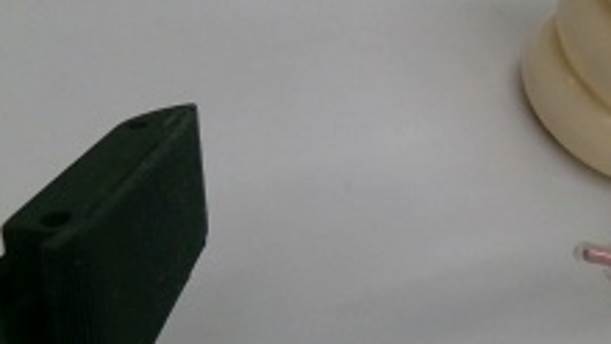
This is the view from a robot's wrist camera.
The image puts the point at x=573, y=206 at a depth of 24 centimeters.
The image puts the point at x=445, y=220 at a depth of 23 centimeters.
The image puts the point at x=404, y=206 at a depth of 23 centimeters.
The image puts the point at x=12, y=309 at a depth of 7 centimeters.
